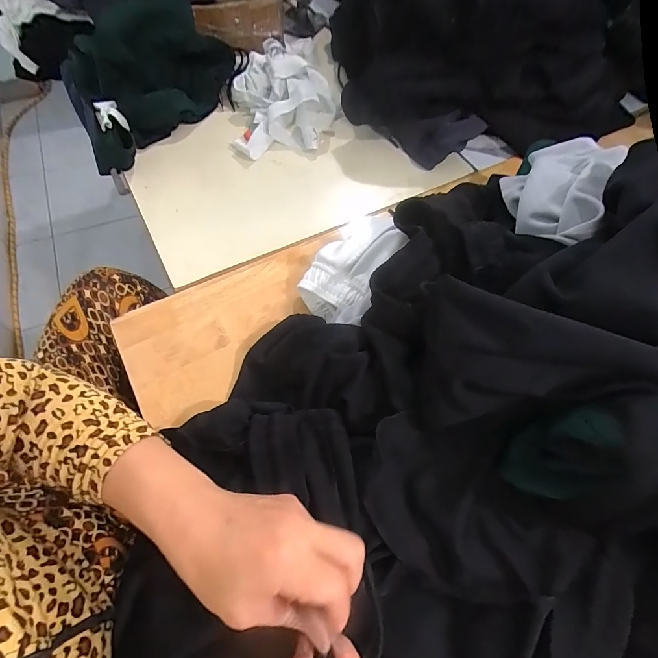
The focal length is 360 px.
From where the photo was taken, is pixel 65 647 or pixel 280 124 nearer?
pixel 65 647

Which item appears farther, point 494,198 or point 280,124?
point 280,124

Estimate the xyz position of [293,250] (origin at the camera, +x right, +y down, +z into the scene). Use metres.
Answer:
(-0.050, -0.111, 0.516)

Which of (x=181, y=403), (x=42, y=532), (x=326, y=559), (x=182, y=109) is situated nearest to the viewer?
(x=326, y=559)

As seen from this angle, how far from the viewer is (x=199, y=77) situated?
0.61 metres

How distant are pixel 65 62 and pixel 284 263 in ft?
1.70

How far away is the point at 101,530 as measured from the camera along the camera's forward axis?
0.34 meters

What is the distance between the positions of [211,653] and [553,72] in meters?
0.90

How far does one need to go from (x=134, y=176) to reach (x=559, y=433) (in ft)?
2.06

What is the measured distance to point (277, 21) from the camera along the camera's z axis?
89.5 cm

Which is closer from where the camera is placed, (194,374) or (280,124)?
(194,374)

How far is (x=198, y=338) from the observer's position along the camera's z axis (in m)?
0.44

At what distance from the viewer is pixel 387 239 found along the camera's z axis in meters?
0.45

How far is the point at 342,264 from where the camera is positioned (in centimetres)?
44.3

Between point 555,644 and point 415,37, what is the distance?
770 millimetres

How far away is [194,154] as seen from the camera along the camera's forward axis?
0.60 m

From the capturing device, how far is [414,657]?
0.956 feet

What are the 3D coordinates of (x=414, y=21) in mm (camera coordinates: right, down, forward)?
(141, -507, 598)

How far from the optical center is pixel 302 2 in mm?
959

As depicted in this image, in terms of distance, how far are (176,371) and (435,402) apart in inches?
11.44

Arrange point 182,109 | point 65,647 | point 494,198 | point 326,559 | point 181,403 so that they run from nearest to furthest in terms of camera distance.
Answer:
1. point 326,559
2. point 65,647
3. point 181,403
4. point 494,198
5. point 182,109

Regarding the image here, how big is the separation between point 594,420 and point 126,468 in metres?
0.32

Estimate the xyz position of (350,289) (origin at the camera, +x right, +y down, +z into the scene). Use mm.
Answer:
(26, -48, 442)
